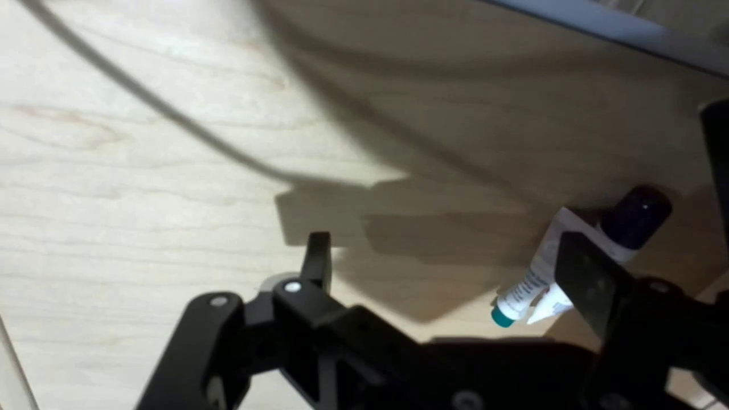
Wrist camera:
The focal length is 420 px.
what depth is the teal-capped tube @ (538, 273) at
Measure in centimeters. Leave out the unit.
18.6
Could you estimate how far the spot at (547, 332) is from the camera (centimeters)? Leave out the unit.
24.2
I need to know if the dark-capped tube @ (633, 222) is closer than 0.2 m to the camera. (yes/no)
yes
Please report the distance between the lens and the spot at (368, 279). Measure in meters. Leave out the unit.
0.202
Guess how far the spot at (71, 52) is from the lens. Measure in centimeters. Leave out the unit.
12.8
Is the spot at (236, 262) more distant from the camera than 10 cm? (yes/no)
yes
